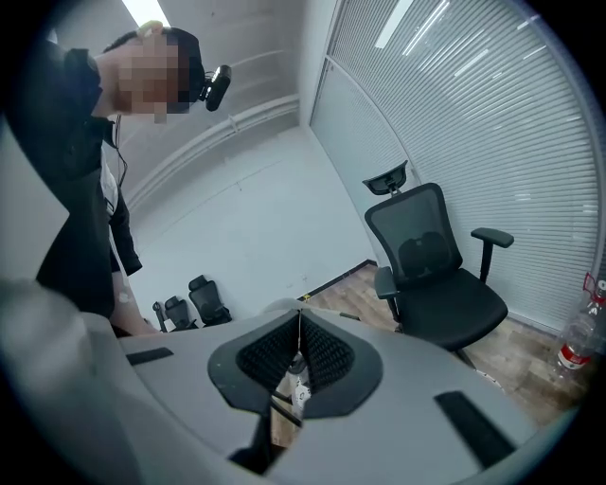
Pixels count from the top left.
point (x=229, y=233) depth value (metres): 2.05
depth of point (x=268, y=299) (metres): 2.14
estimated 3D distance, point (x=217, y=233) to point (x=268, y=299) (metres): 1.32
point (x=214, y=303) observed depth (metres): 1.87
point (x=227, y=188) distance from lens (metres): 2.02
